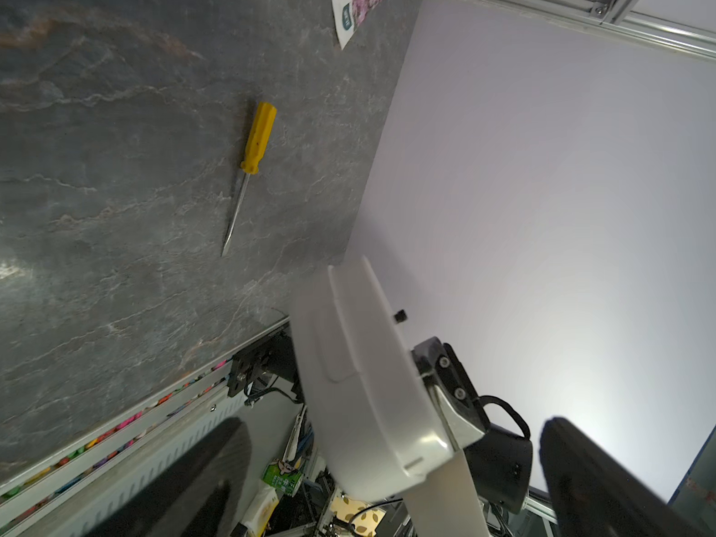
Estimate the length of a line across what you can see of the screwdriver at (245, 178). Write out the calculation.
Actual size ≈ 16.0 cm
Endpoints: (223, 256), (268, 103)
Size in pixels = sqrt((268 - 223)^2 + (256 - 103)^2) = 159 px
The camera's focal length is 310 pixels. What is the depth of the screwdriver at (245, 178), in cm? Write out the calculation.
Distance = focal length * actual size / size in pixels = 310 * 16.0 / 159 = 31.2 cm
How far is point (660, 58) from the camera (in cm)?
64.5
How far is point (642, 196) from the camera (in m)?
0.675
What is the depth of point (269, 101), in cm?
32.8
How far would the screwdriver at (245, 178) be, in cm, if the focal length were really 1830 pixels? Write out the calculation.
Distance = focal length * actual size / size in pixels = 1830 * 16.0 / 159 = 184.2 cm
